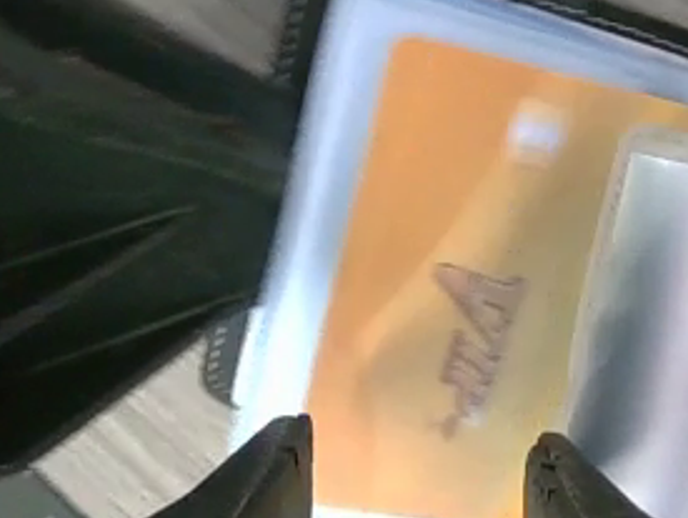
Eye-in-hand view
In the real scene, point (491, 188) and point (521, 309) are separated by 1.8 cm, point to point.
Along the camera's viewing axis, point (6, 163) is 12.6 cm out.
The real-world distance between point (191, 221) and point (6, 163) is approximately 3.0 cm.
The estimated distance from point (283, 16) to point (76, 369) is 8.4 cm.
